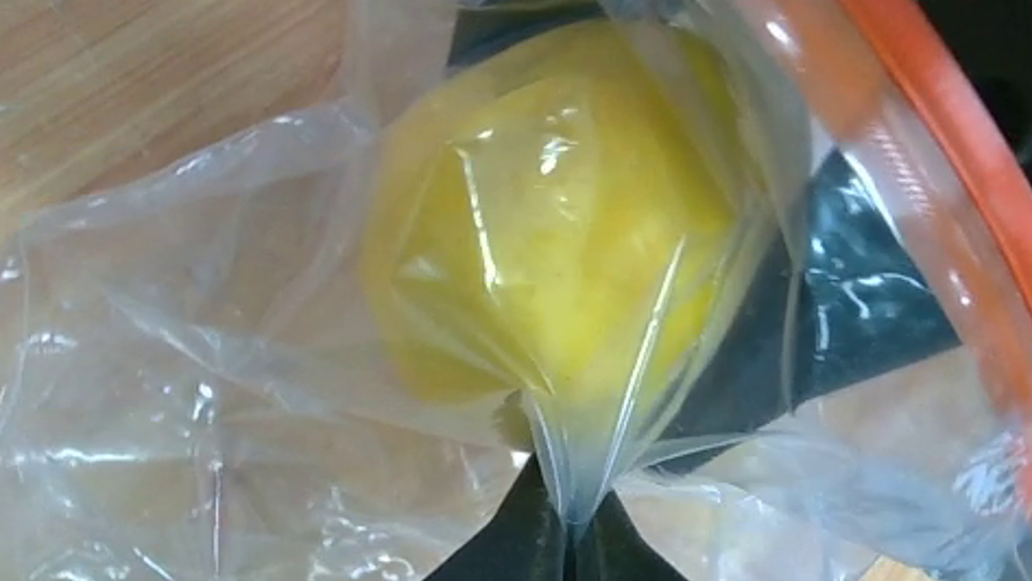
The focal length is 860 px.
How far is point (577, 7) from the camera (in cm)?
13.2
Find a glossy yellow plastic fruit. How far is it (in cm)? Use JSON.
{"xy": [548, 247], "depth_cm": 11.4}
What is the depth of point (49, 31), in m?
0.197
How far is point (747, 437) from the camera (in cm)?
12.7
